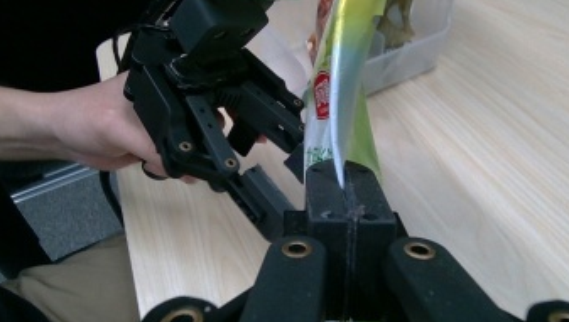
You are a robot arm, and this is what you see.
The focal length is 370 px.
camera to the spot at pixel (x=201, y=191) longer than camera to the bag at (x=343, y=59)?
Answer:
Yes.
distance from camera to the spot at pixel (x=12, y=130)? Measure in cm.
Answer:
Estimated at 26.7 cm.
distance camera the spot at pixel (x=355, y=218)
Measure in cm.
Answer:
The camera is 7.6 cm from the spot at pixel (x=355, y=218).
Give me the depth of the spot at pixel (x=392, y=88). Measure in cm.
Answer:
Maybe 38.0 cm.
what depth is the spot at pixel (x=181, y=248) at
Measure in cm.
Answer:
The depth is 29.2 cm.
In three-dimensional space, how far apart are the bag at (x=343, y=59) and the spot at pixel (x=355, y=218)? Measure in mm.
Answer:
Approximately 42 mm.
